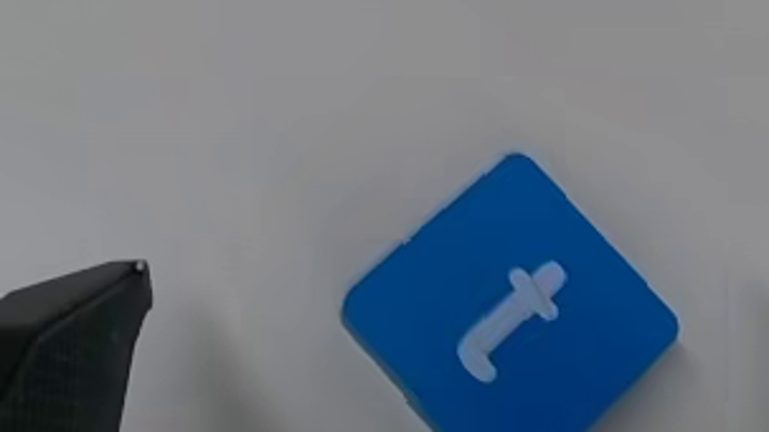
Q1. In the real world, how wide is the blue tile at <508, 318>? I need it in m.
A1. 0.031 m

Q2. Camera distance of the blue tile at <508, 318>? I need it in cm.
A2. 12.1 cm

